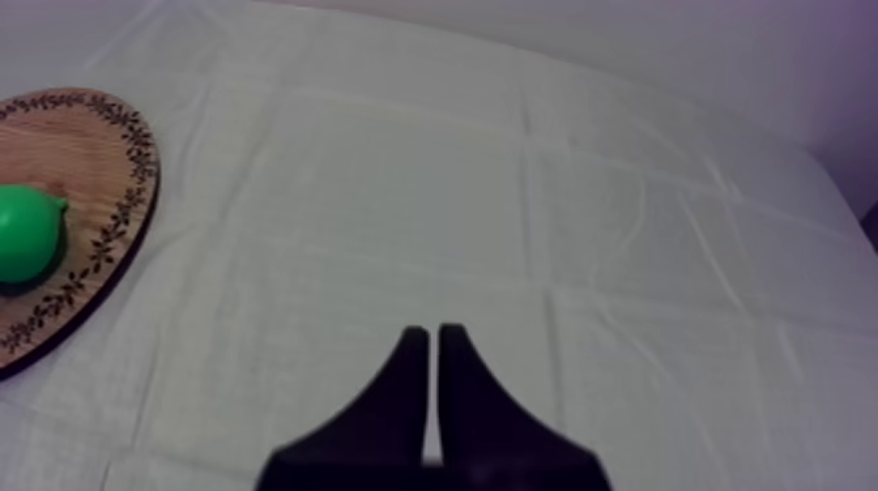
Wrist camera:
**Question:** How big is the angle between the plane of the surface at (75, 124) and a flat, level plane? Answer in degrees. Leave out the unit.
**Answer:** 3

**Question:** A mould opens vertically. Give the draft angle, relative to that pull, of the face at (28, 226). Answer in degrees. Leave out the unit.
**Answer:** 45

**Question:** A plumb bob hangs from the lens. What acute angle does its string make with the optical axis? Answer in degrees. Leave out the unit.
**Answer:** 43

